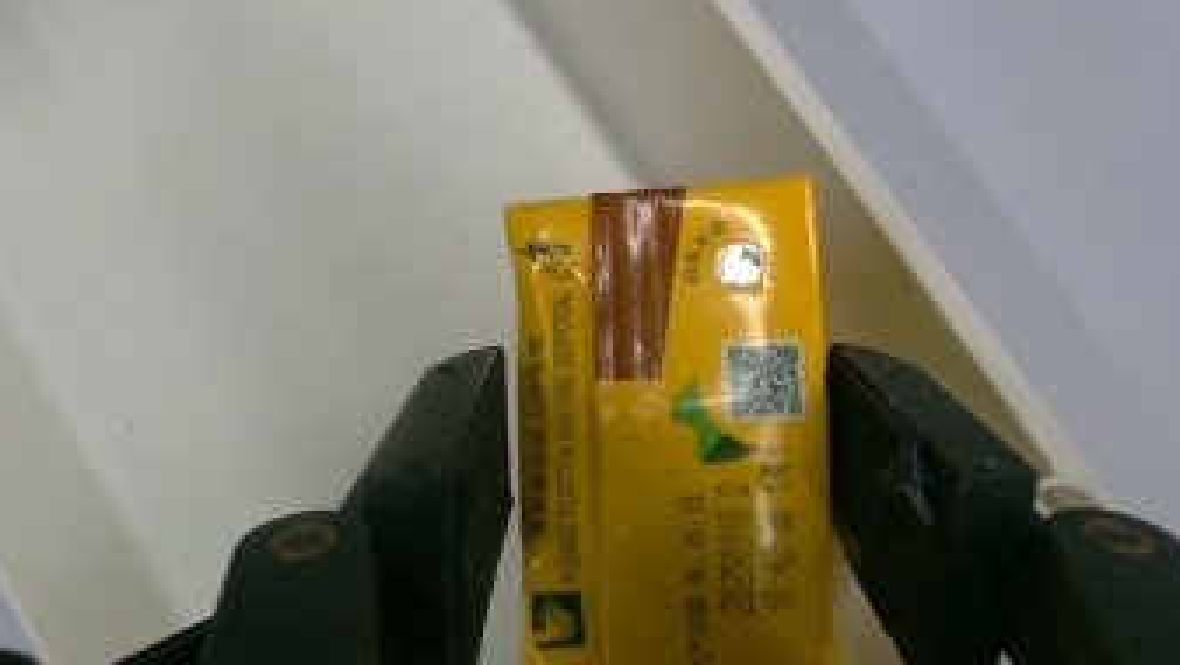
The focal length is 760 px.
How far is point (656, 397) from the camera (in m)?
0.10
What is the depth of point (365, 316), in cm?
21.0
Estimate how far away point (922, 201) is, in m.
0.20
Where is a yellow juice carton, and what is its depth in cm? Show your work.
Position in the image: (674, 491)
Edges: (518, 448), (829, 431)
Size in pixels = sqrt((829 - 518)^2 + (448 - 431)^2) = 311 px
Real size ≈ 3.9 cm
Depth = focal length * real size / size in pixels = 760 * 3.9 / 311 = 9.5 cm
